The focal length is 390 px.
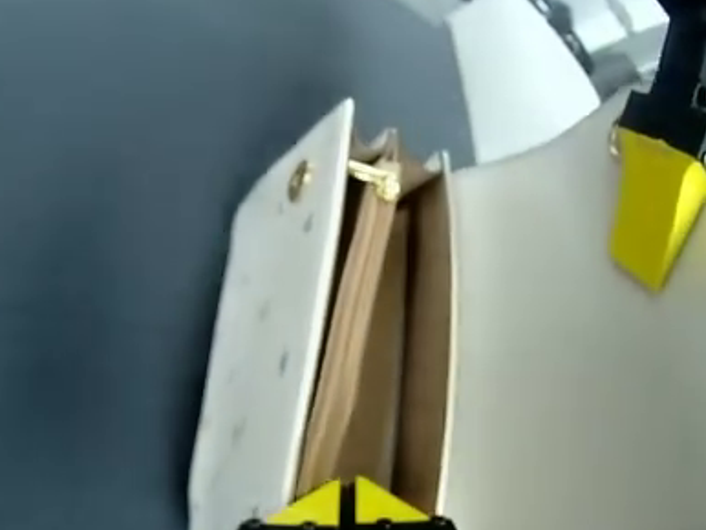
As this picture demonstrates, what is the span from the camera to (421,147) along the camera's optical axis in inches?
15.69

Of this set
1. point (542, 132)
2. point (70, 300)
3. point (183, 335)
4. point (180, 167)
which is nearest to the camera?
point (70, 300)

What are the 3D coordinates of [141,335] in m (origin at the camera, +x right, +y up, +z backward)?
(-0.115, -0.034, -0.187)

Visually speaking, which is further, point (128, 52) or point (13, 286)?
point (128, 52)

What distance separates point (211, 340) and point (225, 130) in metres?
0.148

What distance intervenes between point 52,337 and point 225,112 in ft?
0.625

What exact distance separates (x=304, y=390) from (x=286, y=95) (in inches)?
10.61

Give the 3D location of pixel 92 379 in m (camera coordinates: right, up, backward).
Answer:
(-0.136, -0.053, -0.163)

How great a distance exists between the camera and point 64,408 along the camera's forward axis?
14.8 centimetres

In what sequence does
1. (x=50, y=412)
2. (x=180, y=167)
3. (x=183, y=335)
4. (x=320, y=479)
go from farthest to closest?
1. (x=180, y=167)
2. (x=183, y=335)
3. (x=50, y=412)
4. (x=320, y=479)

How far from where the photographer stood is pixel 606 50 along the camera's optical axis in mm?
2191

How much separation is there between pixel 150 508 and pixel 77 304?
11.8 centimetres

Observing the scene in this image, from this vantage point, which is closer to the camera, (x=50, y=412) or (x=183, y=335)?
(x=50, y=412)

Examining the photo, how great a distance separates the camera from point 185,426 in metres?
0.186

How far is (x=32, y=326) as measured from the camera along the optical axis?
0.149m

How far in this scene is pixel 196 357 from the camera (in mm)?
203

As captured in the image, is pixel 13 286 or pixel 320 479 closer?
pixel 320 479

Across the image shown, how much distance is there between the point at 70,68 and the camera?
19.1 centimetres

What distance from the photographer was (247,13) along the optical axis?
0.303 meters

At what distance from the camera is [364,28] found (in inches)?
16.12

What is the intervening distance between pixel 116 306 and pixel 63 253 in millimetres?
44

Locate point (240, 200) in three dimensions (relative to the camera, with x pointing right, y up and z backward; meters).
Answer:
(-0.074, 0.045, -0.249)

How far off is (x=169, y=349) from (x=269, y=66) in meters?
0.244
